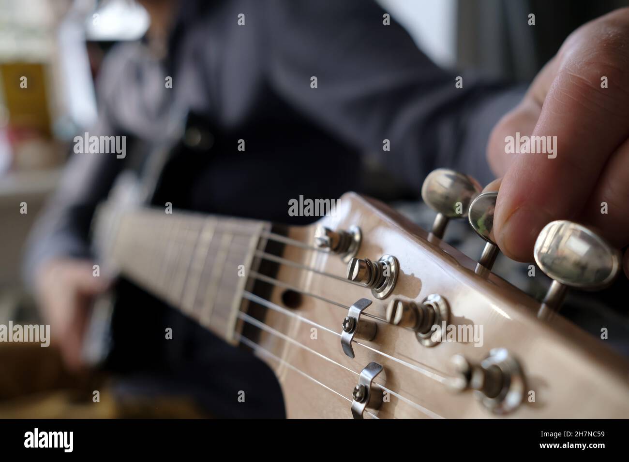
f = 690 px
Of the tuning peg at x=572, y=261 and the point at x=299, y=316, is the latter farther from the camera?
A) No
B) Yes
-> B
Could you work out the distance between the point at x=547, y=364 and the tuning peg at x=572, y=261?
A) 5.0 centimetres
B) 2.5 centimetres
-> B
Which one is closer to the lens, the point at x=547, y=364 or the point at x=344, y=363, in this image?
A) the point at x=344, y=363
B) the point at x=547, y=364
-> B
